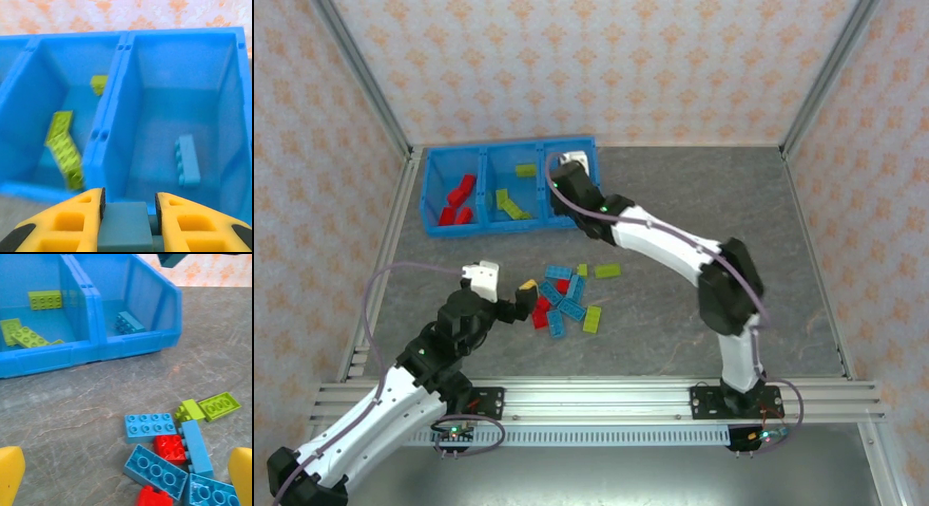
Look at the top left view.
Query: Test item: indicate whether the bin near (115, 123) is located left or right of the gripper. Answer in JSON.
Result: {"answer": "left"}
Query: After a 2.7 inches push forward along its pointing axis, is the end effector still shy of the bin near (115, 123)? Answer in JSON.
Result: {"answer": true}
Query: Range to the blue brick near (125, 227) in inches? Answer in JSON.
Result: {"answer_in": 3}
